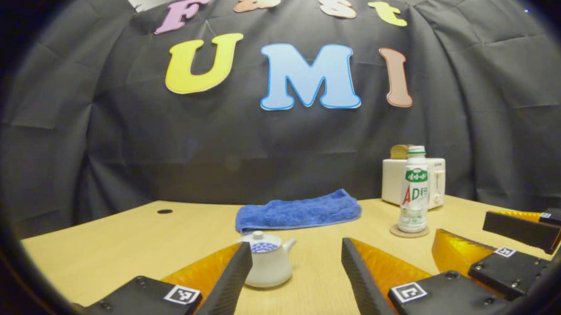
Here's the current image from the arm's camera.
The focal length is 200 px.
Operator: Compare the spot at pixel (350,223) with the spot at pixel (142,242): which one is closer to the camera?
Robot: spot at pixel (142,242)
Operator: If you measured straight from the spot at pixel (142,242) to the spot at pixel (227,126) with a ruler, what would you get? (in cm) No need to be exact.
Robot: 53
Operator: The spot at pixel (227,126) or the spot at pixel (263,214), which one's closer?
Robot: spot at pixel (263,214)
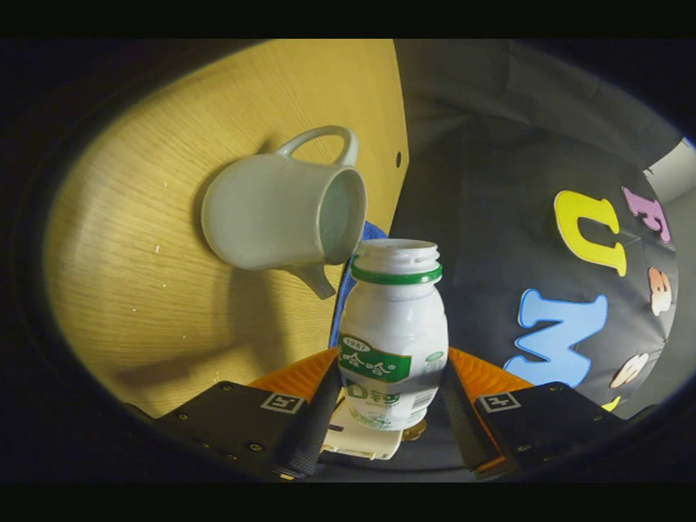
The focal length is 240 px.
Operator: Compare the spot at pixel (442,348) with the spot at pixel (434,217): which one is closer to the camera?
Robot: spot at pixel (442,348)
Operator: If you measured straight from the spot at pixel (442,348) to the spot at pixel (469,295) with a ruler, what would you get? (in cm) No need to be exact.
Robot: 45
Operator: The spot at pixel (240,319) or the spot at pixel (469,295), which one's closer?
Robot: spot at pixel (240,319)
